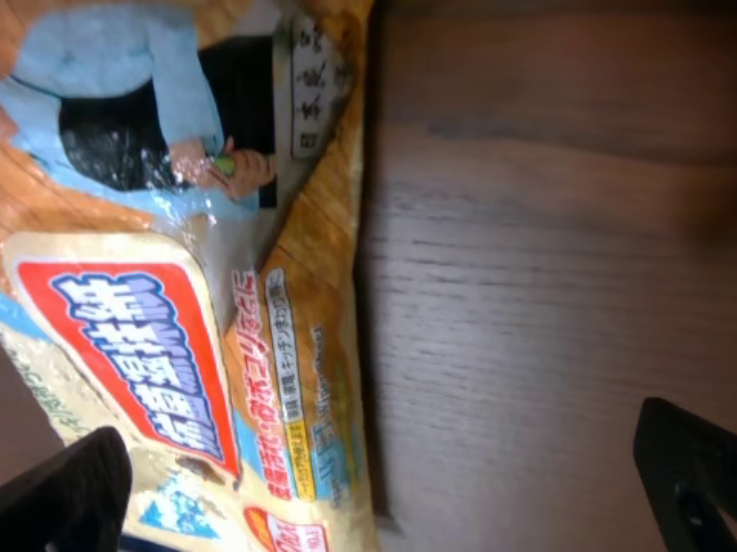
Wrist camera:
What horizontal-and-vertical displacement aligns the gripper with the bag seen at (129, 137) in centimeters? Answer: left: 4.6 cm, up: 5.5 cm
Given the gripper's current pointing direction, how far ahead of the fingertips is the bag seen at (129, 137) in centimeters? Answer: 2.6 cm
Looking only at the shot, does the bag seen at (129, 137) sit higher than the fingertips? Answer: yes
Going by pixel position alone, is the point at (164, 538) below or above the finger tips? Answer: below
